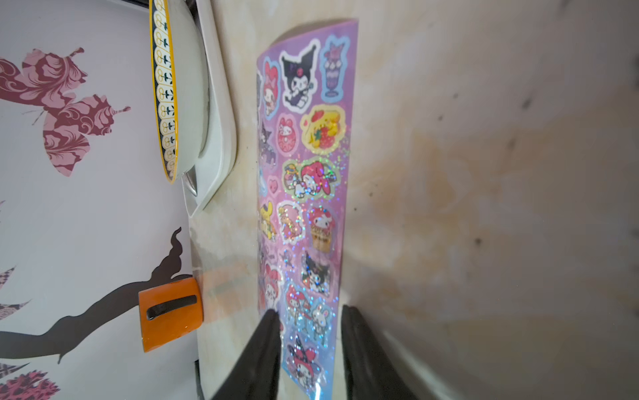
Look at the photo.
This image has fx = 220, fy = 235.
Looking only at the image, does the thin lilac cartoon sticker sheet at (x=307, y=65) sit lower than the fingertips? No.
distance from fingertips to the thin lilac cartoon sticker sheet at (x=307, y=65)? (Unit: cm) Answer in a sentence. It measures 10.1 cm.
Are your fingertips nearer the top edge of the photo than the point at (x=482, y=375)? Yes.
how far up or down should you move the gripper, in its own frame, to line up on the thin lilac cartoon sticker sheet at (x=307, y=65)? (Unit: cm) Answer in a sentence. Go 9.0 cm up.
